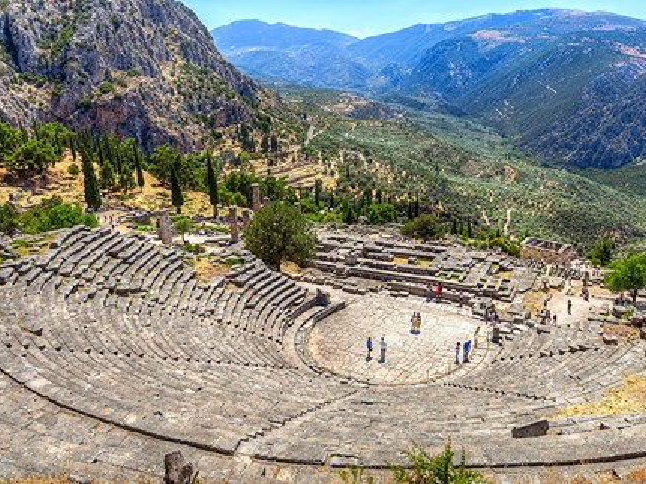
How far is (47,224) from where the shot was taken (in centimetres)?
3364

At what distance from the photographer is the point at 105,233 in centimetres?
2803

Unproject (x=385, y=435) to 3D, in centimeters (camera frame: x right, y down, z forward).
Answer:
(153, 468, 1178)

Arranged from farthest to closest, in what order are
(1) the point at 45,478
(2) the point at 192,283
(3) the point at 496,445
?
(2) the point at 192,283 → (3) the point at 496,445 → (1) the point at 45,478

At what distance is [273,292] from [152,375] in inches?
560

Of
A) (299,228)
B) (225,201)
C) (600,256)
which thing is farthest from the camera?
(225,201)

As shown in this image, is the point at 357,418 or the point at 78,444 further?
the point at 357,418

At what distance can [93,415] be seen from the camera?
446 inches

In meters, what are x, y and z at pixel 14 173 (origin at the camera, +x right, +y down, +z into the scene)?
(-37.02, -8.28, 59.67)

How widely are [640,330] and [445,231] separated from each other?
41701 millimetres

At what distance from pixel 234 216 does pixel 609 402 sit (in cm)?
2957

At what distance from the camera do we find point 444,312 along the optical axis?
30.2 metres

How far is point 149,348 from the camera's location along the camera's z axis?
17.9 m

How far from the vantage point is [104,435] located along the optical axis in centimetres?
1067

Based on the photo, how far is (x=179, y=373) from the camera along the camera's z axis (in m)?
15.9

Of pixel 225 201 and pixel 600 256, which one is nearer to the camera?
pixel 600 256

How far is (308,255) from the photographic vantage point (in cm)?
3533

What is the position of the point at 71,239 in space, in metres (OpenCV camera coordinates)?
(-12.99, -0.16, 25.60)

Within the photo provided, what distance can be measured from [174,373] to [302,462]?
7.13 metres

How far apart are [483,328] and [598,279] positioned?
53.7 feet

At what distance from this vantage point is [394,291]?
3421cm

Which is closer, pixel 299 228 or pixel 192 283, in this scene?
pixel 192 283

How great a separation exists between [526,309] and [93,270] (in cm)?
2466
